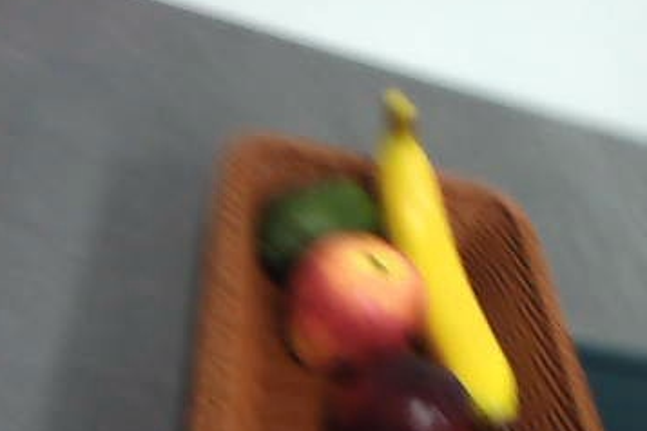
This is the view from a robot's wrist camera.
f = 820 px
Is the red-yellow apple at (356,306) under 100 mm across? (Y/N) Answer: Y
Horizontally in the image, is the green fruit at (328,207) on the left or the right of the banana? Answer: Left
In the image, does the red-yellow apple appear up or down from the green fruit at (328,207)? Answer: Down
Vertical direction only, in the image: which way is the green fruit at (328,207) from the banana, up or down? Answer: Up
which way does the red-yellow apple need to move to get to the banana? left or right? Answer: Right
